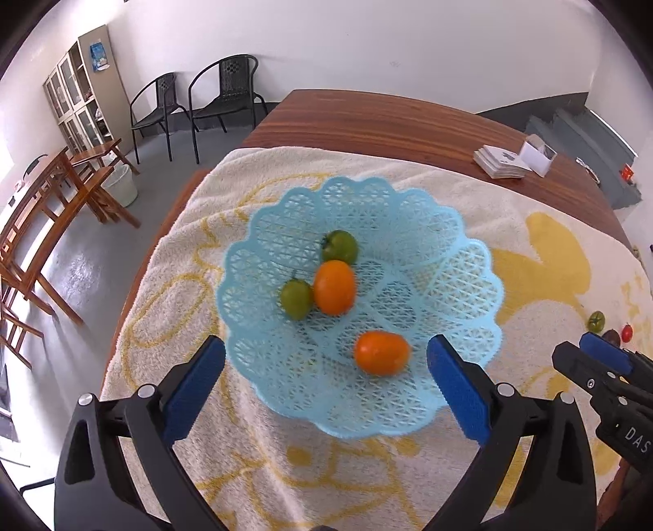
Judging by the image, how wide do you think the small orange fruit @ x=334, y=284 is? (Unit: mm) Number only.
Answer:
33
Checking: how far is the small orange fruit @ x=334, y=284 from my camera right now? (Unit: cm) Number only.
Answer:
19.0
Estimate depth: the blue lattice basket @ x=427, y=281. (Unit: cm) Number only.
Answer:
21.8
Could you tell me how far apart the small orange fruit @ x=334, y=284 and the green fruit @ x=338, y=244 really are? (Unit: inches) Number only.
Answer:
1.6
